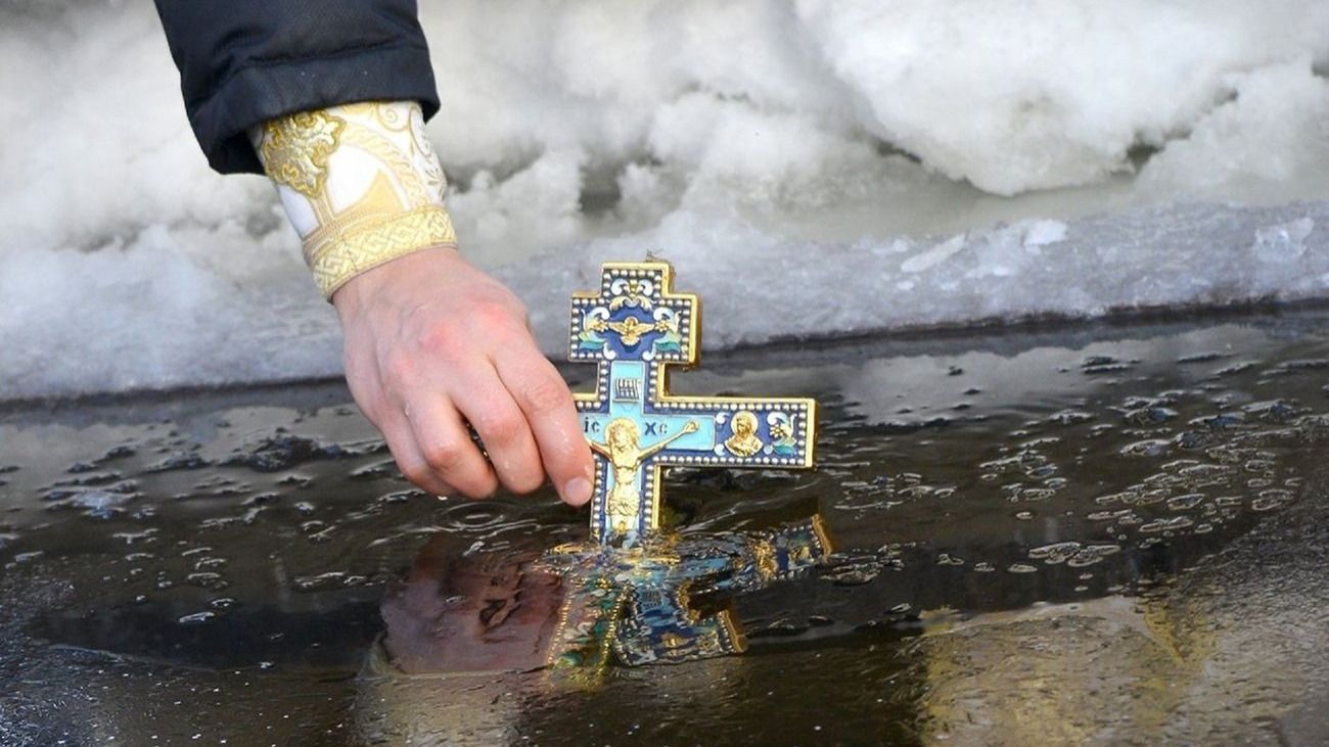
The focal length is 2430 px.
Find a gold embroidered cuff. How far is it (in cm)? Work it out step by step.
Location: (357, 186)
Endpoints: (279, 118), (430, 247)
Span in the image = √((430 - 279)² + (247 - 118)²) = 199 px
True span ≈ 8.6 cm
Depth = focal length · true span / span in the image = 2430 · 8.6 / 199 = 105.0 cm
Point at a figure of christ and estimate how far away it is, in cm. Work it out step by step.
Location: (629, 463)
Endpoints: (614, 528), (636, 423)
Span in the image = √((636 - 614)² + (528 - 423)²) = 107 px
True span ≈ 4.6 cm
Depth = focal length · true span / span in the image = 2430 · 4.6 / 107 = 104.5 cm
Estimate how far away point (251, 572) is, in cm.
107.9
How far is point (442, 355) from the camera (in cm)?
97.4
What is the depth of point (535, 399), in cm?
97.9
